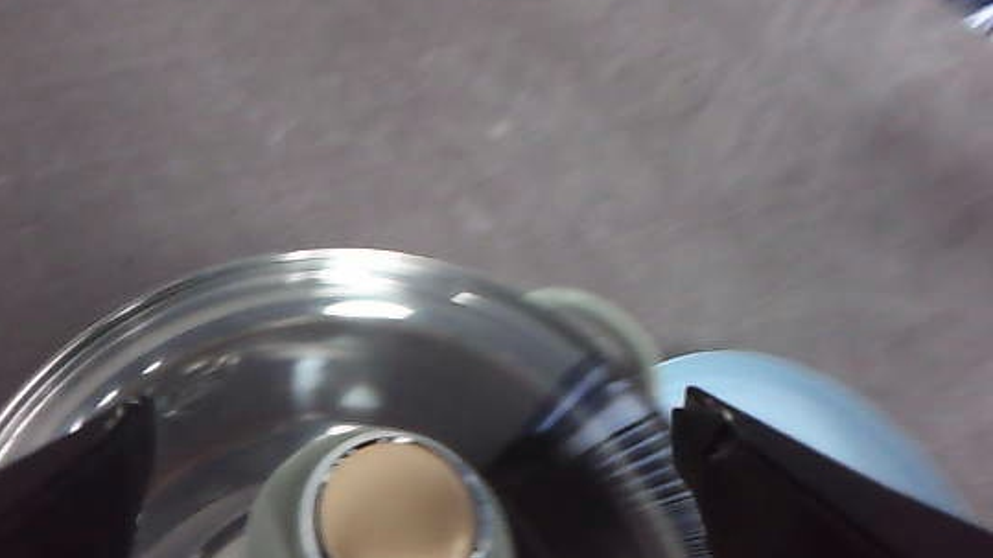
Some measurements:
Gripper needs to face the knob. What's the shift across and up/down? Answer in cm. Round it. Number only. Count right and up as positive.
(-1, -6)

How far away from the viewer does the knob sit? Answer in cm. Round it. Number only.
20

